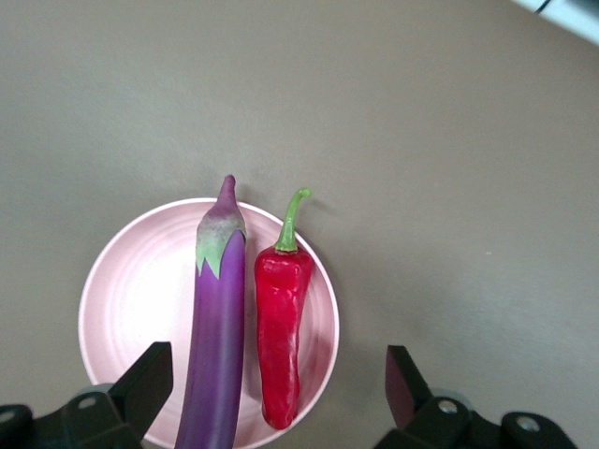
What left/right and up/down correction puts the plate at (x=140, y=289) dead ahead of the jaws (cm)?
Answer: left 12.2 cm and up 0.1 cm
Question for the scene: gripper goes 20 cm ahead in its facing direction — is the plate at (x=140, y=289) still beyond it? Answer yes or no.
Answer: no
